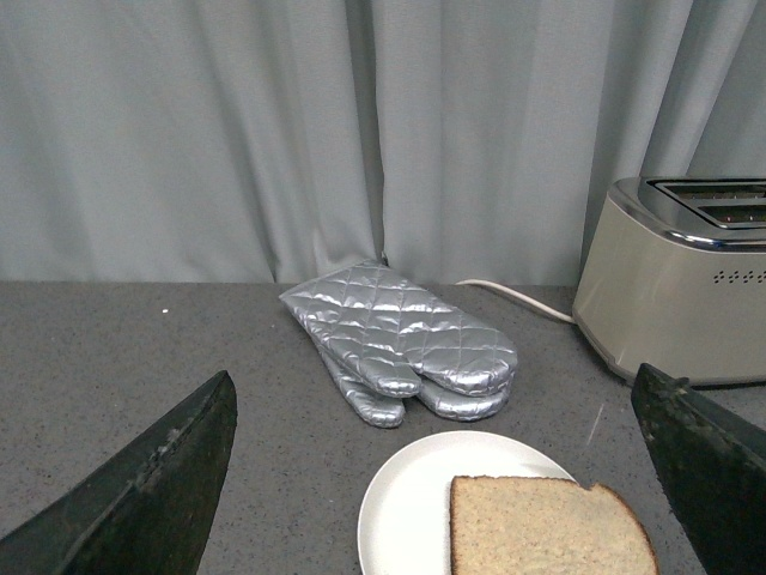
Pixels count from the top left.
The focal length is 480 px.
| the bread at (551, 527) approach depth from the gripper tips | 14 centimetres. |
| the bread at (551, 527) left-right relation to gripper | Right. |
